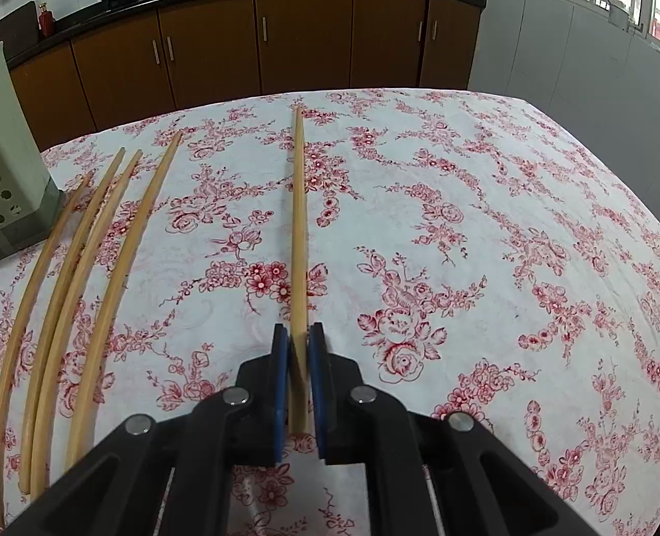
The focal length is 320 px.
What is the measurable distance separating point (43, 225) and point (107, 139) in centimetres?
13.4

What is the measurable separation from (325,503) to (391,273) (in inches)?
4.33

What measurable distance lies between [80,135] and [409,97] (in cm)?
140.5

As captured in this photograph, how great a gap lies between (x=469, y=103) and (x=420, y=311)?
0.331m

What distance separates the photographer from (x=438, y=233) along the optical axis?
0.179m

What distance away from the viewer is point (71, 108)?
86.5 centimetres

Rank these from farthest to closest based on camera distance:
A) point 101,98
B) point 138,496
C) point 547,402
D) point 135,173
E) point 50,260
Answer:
point 101,98
point 135,173
point 50,260
point 547,402
point 138,496

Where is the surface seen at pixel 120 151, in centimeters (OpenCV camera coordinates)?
(-18.1, -10.2, 21.9)

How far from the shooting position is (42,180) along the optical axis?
0.498 feet

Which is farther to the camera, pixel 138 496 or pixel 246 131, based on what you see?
pixel 246 131

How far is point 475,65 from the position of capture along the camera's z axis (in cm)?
136.0

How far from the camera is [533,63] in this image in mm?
1020

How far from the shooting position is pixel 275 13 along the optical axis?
0.937m

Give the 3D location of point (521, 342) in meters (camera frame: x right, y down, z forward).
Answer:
(0.098, 0.038, 0.136)

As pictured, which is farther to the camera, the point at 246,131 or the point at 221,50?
the point at 221,50

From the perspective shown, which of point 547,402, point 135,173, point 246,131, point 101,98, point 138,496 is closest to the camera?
point 138,496

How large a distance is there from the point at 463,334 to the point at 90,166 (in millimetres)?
307

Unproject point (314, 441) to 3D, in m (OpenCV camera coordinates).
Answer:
(-0.004, 0.065, 0.106)

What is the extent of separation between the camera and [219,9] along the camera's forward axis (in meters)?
0.848

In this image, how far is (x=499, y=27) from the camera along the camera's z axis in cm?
107.5

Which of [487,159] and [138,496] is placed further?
[487,159]

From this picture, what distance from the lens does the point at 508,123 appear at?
31.8 centimetres

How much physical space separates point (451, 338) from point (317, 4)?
1.374 m
